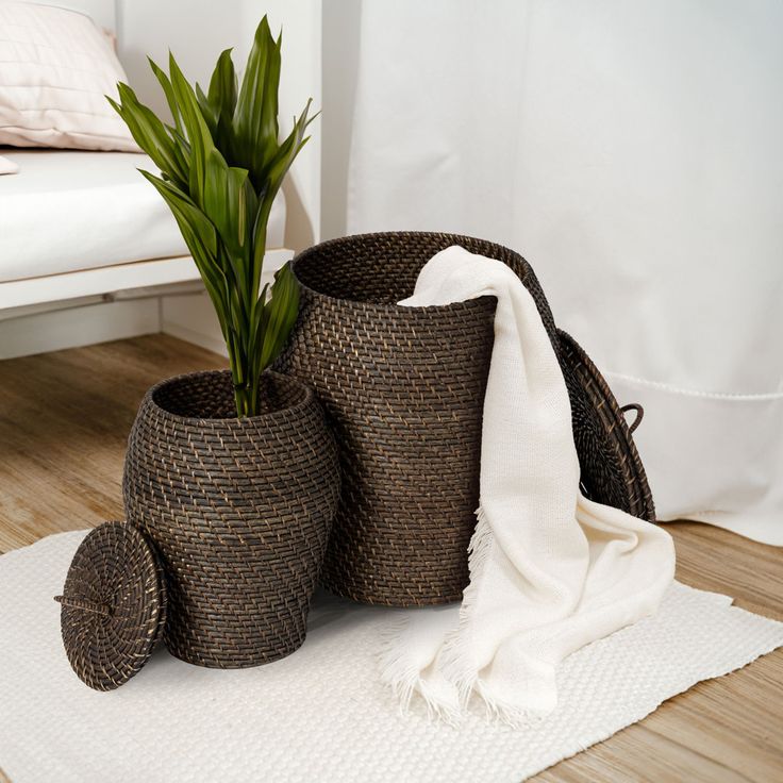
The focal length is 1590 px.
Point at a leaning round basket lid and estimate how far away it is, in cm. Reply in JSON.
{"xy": [603, 435], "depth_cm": 215.8}
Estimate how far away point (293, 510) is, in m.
1.897
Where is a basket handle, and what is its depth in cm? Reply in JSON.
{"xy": [84, 605], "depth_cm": 191.7}
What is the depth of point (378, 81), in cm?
274.6
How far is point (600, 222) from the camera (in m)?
2.484
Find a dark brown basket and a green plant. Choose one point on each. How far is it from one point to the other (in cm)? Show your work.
Dark brown basket: pixel (412, 414), depth ≈ 197.7 cm
Green plant: pixel (227, 195), depth ≈ 187.5 cm
Gap across the image ≈ 34.0 cm
Depth gap = 197.7 - 187.5 = 10.2 cm
Straight-line distance = sqrt(gap across the image^2 + depth gap^2) = sqrt(34.0^2 + 10.2^2) = 35.5 cm
